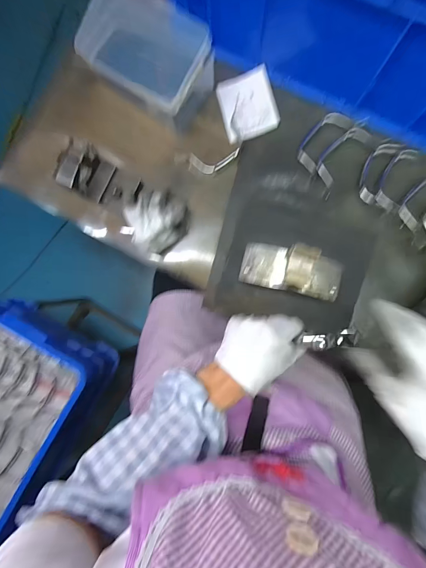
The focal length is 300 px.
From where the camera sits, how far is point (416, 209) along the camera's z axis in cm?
47.6

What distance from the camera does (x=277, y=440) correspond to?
38.6cm

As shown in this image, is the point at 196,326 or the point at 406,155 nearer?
the point at 406,155

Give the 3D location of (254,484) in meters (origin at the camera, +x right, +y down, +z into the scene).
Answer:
(0.033, 0.161, 0.243)

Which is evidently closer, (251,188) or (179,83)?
(179,83)

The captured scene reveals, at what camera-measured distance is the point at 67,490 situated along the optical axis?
309 mm

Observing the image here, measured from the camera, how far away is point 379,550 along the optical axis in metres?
0.221

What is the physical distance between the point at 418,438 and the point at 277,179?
1.243ft

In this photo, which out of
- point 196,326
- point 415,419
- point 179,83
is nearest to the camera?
point 415,419

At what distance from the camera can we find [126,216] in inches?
16.83

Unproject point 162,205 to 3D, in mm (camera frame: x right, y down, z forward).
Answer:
(-71, -111, 424)

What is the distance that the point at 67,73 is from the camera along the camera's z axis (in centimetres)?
52.2

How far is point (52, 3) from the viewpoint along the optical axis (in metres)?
1.635

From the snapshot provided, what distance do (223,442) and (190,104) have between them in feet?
1.565

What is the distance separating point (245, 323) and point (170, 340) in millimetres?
267

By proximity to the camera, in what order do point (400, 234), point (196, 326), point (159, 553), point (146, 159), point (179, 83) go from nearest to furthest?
point (159, 553), point (179, 83), point (400, 234), point (146, 159), point (196, 326)

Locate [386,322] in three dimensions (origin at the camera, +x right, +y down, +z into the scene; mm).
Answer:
(178, 40, 309)

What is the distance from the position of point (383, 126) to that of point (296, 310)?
313 mm

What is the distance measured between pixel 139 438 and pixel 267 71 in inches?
21.87

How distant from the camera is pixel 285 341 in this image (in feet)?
1.120

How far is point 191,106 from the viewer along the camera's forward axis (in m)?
0.472

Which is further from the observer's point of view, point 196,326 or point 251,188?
point 196,326

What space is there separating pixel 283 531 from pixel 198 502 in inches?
2.61
